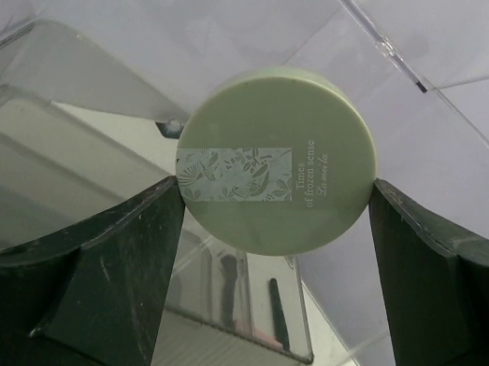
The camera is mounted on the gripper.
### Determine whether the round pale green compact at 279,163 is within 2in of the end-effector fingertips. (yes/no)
Yes

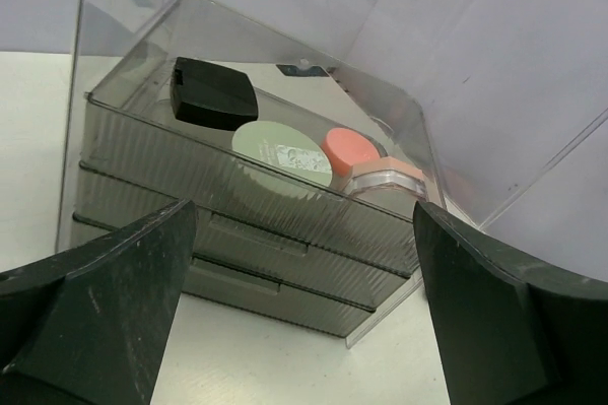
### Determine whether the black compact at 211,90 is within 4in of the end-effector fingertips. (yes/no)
No

